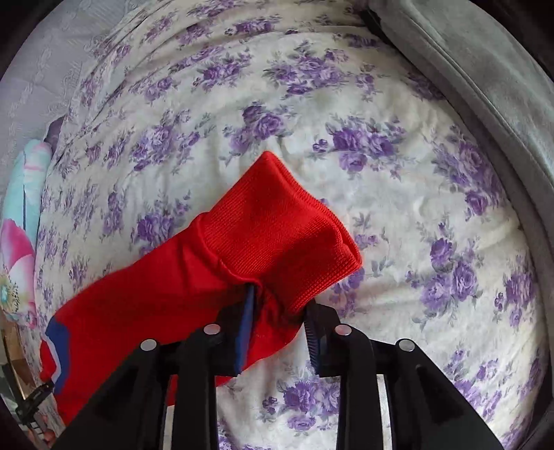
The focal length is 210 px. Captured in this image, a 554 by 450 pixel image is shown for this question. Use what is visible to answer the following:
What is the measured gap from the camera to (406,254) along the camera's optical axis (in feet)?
0.325

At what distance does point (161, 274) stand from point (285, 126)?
0.406ft

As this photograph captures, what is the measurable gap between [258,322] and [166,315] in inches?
2.38

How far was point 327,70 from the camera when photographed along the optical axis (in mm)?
142

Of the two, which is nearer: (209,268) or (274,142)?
(209,268)

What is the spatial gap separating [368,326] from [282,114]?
147mm

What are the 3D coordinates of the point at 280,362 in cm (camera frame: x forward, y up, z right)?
(10.2, -7.0, 0.1)

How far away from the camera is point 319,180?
0.389 ft

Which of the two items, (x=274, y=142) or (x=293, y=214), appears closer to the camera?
(x=293, y=214)

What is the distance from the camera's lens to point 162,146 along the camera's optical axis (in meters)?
0.164

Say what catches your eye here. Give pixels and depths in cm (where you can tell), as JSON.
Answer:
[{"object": "ribbed cuff", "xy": [283, 228], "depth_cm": 9.8}, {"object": "grey garment", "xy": [485, 87]}]

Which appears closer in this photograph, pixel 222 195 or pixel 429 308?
pixel 429 308

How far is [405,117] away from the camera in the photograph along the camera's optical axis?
0.116m

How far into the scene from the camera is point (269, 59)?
15.2 centimetres

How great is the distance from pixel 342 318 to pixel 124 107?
1.080 ft

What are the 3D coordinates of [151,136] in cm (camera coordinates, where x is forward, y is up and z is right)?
(17.4, 10.2, -13.0)

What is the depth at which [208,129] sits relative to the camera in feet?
0.497

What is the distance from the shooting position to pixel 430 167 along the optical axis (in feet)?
0.343
